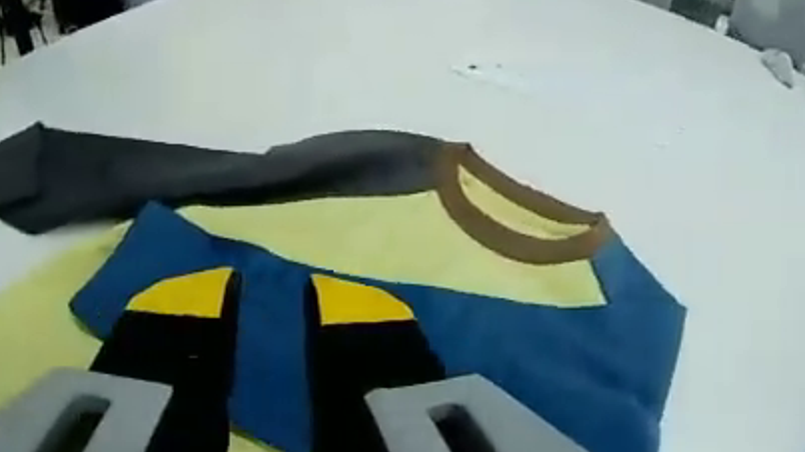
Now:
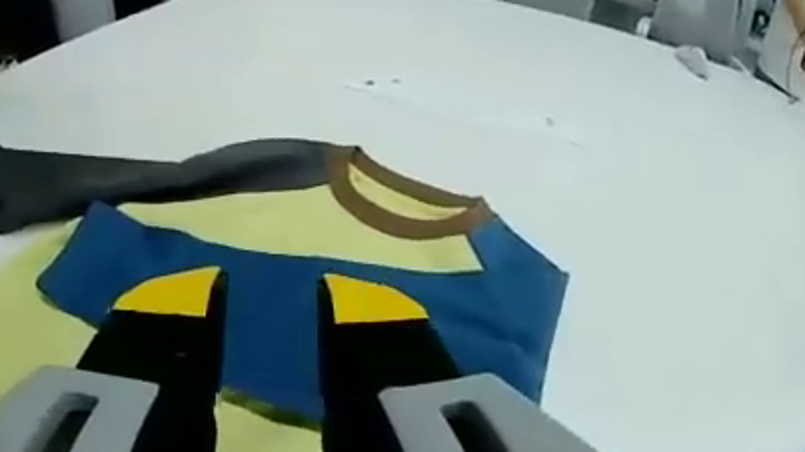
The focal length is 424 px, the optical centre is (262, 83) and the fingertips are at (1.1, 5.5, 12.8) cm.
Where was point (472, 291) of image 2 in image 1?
[593, 329]
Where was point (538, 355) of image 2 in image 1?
[655, 406]
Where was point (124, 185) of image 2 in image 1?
[192, 181]
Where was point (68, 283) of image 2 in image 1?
[108, 303]
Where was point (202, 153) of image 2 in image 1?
[287, 143]
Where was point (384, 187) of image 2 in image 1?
[499, 195]
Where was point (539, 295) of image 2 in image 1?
[659, 335]
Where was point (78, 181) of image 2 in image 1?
[135, 173]
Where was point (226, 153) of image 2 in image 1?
[316, 145]
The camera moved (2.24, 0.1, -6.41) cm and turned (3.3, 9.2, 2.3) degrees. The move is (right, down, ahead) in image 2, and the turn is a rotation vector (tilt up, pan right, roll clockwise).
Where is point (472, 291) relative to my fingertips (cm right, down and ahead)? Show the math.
Same point in image 1: (593, 329)
Lens distortion: too large to triangulate
Depth by eye ≈ 22.6 cm
Right of the camera ≈ 13.6 cm
Down from the camera ≈ 13.4 cm
Offset = (right, down, depth) - fingertips = (13.6, 13.4, 22.6) - (1.1, 5.5, 12.8) = (12.5, 7.9, 9.8) cm
Between the fingers? no
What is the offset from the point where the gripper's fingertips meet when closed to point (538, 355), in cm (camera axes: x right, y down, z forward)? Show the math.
Same point in image 1: (655, 406)
Lens distortion: too large to triangulate
Depth by eye ≈ 16.8 cm
Right of the camera ≈ 16.0 cm
Down from the camera ≈ 15.8 cm
Offset = (right, down, depth) - fingertips = (16.0, 15.8, 16.8) - (1.1, 5.5, 12.8) = (14.9, 10.3, 4.0) cm
Between the fingers? no
